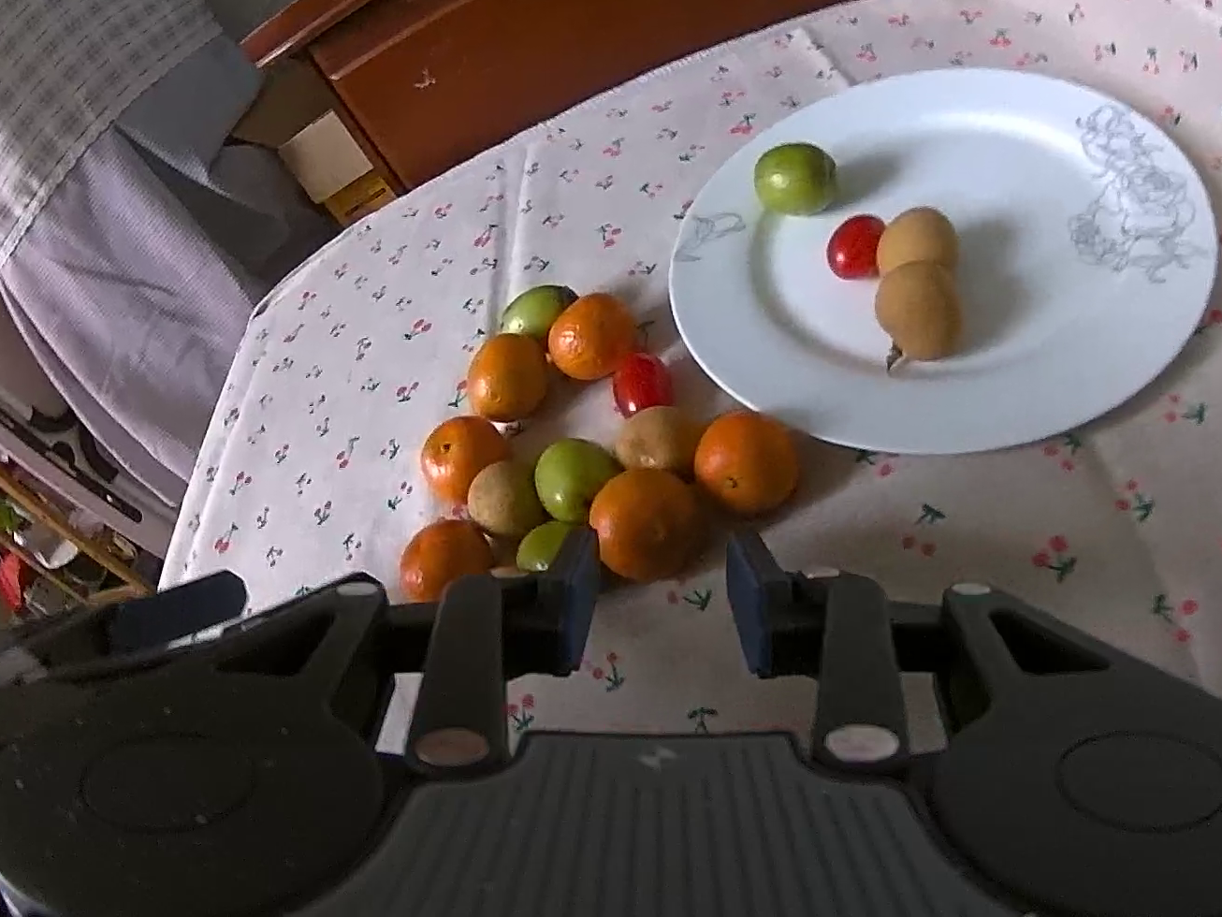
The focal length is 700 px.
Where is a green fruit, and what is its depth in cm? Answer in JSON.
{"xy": [797, 173], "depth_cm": 25.4}
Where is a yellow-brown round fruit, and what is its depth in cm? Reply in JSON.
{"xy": [917, 237], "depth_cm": 20.7}
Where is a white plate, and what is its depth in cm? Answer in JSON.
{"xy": [1078, 211], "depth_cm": 21.4}
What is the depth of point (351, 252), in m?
0.444
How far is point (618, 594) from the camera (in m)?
0.198
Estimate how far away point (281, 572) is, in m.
0.270
